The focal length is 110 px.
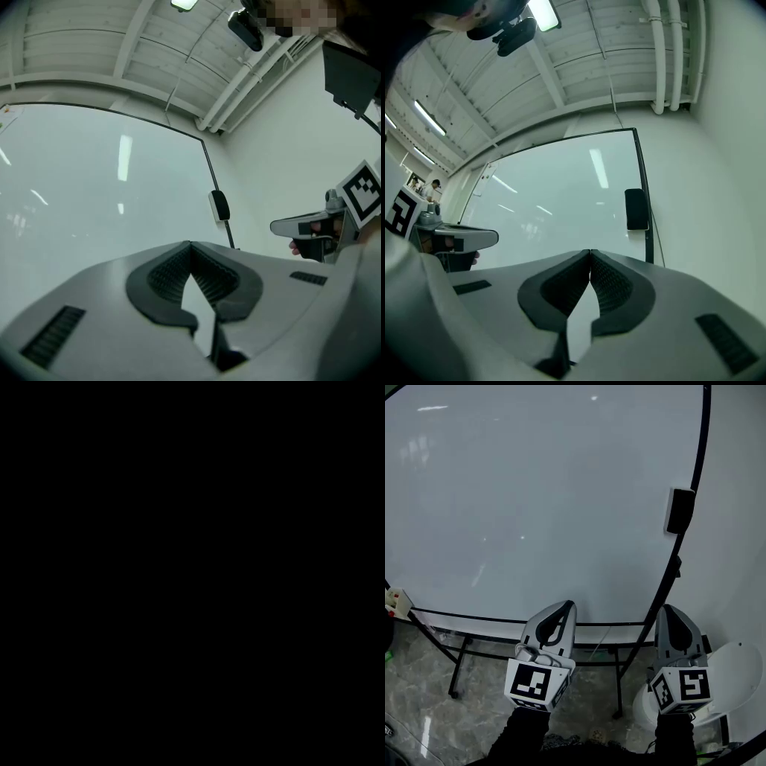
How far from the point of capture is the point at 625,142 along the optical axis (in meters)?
0.429

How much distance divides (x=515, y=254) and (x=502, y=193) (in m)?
0.356

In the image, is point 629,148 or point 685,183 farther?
point 685,183

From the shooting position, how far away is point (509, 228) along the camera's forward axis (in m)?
0.432

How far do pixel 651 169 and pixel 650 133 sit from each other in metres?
0.455

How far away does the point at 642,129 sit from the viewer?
2.980ft

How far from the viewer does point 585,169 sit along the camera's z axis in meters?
0.430

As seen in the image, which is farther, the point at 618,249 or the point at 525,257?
the point at 525,257

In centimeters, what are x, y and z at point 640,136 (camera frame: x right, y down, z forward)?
(58.8, -50.9, 87.3)

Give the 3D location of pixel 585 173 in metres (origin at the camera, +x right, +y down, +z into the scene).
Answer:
(0.037, -0.066, 0.420)

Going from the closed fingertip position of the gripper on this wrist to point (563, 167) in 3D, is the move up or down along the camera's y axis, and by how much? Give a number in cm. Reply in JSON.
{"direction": "up", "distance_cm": 15.2}

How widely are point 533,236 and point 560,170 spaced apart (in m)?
0.278

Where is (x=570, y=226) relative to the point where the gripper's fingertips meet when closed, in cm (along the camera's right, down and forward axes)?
(-2.5, 5.5, 22.9)

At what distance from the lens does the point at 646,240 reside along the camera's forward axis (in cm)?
23.1

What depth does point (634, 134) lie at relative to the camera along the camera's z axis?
1.424 ft

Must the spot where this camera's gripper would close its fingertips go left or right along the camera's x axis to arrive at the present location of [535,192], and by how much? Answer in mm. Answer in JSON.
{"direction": "left", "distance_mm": 178}

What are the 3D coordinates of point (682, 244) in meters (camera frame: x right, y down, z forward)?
(0.559, 0.288, 0.402)

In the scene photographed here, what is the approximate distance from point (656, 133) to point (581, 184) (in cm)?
99.9

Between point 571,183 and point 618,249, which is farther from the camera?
point 571,183

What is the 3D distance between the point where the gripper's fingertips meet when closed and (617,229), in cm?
20.5

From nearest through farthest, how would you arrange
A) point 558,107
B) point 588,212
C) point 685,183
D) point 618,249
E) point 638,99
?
point 618,249
point 588,212
point 685,183
point 638,99
point 558,107

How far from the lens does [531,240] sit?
362 mm

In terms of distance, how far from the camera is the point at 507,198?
0.536 metres

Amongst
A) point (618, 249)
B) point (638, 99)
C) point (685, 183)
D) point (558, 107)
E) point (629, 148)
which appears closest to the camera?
point (618, 249)

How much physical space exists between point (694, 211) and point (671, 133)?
30.60 inches

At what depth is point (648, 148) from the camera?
0.777 meters

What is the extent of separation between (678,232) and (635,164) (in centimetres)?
48.3
